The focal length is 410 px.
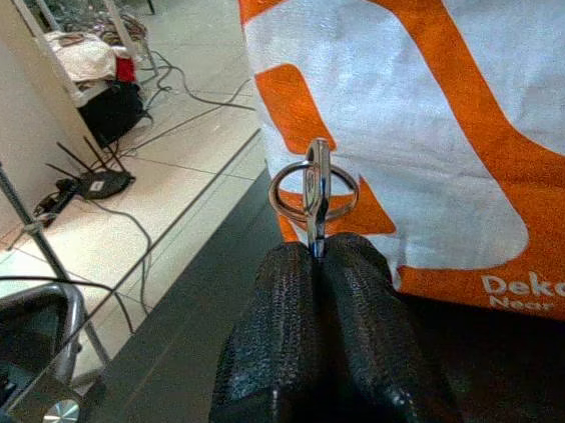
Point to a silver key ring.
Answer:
(313,188)

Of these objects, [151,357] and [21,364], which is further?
[21,364]

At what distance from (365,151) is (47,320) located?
0.641m

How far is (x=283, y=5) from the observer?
8.18 inches

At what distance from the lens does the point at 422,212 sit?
0.740ft

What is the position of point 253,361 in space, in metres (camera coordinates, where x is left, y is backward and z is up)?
(0.004, -0.060, -0.022)

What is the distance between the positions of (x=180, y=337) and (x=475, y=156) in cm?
26.4

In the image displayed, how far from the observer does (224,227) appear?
423 mm

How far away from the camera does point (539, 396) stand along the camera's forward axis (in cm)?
24.8

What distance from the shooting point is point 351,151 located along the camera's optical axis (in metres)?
0.226

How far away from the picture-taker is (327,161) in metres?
0.106

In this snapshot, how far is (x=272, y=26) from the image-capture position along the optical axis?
220 millimetres

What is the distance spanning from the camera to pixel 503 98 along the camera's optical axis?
167 millimetres

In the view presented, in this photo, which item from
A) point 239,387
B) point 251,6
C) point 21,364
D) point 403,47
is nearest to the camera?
point 239,387

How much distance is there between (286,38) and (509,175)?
132mm

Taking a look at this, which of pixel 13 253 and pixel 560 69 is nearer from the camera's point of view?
pixel 560 69

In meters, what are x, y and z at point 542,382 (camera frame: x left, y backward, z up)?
(-0.162, -0.252, -0.107)

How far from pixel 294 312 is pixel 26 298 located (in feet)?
2.456
